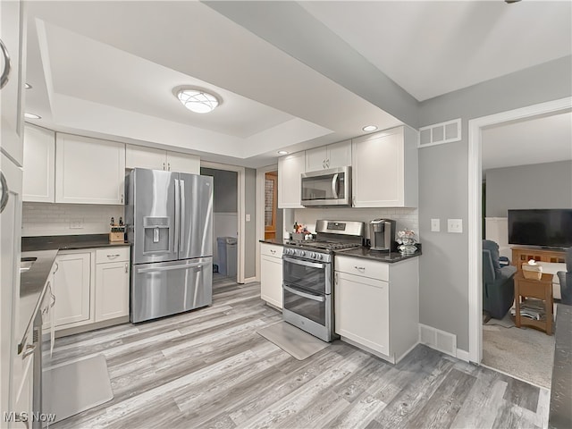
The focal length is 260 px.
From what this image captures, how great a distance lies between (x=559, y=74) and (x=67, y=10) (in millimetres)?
3053

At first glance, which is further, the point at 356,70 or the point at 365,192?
the point at 365,192

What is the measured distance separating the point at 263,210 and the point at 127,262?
241 centimetres

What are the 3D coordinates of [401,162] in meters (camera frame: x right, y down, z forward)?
(1.13, -0.51, 2.51)

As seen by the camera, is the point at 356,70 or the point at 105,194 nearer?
the point at 356,70

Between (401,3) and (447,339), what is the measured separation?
106 inches

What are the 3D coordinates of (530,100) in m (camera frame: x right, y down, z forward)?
(1.91, -0.89, 2.01)

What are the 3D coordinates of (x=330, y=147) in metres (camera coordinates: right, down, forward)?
(0.55, -0.82, 3.18)

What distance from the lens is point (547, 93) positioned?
6.37ft

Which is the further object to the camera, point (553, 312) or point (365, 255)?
point (553, 312)

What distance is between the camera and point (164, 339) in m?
2.70

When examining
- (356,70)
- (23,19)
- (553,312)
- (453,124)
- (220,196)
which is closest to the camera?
(23,19)

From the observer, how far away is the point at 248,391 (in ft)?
6.27

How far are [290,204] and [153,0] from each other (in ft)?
9.24

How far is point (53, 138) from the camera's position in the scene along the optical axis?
2768 millimetres

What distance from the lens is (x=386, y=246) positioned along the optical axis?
263 cm

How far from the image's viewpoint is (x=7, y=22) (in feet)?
2.05

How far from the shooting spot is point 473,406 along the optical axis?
69.3 inches

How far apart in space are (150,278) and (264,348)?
5.30 feet

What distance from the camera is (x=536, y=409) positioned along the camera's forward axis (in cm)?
171

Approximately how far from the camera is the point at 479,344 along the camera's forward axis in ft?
7.47

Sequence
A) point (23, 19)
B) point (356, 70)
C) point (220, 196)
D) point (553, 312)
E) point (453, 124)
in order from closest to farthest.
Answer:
point (23, 19), point (356, 70), point (453, 124), point (553, 312), point (220, 196)

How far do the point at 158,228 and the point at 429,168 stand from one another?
10.2ft
